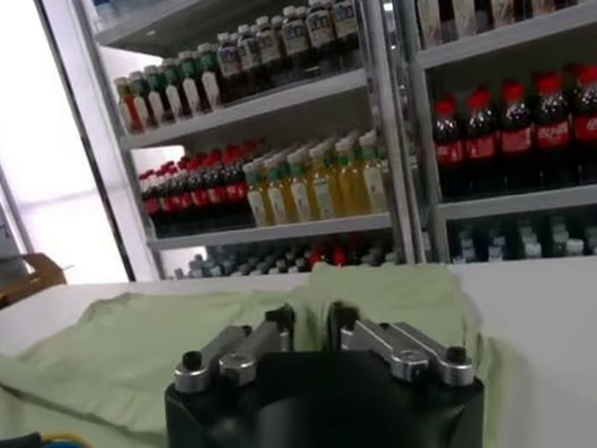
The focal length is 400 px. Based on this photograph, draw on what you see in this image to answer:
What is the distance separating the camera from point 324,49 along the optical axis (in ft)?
3.369

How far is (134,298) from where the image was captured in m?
0.614

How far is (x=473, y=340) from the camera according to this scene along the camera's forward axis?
309 millimetres

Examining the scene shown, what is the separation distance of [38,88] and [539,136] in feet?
8.417

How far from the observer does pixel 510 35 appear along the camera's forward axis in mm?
818

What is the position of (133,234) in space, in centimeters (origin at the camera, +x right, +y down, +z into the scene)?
(-98.2, 6.2, 236.6)

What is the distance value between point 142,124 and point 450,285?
120.0 cm

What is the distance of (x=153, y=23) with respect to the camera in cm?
123.0

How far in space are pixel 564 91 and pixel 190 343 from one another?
0.931 m

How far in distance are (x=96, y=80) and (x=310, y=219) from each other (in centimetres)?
163.3

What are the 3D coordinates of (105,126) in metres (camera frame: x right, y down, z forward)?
(-1.069, -0.540, 2.200)

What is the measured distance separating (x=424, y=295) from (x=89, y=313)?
1.587ft

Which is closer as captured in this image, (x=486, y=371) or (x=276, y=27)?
(x=486, y=371)

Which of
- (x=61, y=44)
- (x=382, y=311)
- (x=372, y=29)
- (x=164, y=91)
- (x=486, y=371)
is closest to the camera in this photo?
(x=486, y=371)

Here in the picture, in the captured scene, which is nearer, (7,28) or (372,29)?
(372,29)

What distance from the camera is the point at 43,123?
2377 mm

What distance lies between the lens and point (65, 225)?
8.439ft

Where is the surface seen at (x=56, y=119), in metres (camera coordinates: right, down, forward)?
(-1.417, -0.607, 2.326)

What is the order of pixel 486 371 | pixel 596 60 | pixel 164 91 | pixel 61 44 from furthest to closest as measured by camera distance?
pixel 61 44 > pixel 164 91 > pixel 596 60 > pixel 486 371

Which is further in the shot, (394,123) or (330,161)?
(330,161)

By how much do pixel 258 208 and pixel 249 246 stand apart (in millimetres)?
326

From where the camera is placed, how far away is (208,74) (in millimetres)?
1162

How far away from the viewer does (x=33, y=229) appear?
2703mm
